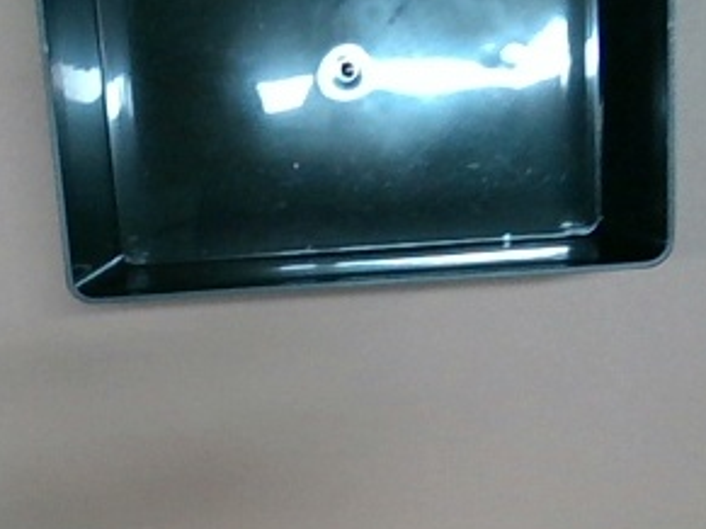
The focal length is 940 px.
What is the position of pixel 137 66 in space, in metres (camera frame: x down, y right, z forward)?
(-0.121, -0.134, 0.587)

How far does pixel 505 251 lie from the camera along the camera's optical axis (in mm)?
598

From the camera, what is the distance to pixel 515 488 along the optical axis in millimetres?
620

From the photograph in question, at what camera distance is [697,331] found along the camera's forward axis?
611 millimetres

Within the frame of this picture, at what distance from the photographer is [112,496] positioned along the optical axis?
615 millimetres

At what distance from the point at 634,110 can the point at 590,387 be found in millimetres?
173

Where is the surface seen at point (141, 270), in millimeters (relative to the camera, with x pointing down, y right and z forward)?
(4, -135, 595)

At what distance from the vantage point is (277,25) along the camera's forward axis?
0.59 m

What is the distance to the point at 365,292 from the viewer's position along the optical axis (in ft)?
1.98

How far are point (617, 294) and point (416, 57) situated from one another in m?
0.19

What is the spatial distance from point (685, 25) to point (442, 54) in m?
0.14

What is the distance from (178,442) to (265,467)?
61 mm

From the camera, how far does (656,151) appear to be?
53.9 centimetres

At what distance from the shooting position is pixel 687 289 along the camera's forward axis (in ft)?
1.99

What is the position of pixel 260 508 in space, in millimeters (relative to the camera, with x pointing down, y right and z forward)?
(164, -62, 618)

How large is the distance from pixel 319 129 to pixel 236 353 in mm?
151

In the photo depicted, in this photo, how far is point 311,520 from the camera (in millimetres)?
620

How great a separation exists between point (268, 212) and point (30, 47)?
0.18 meters
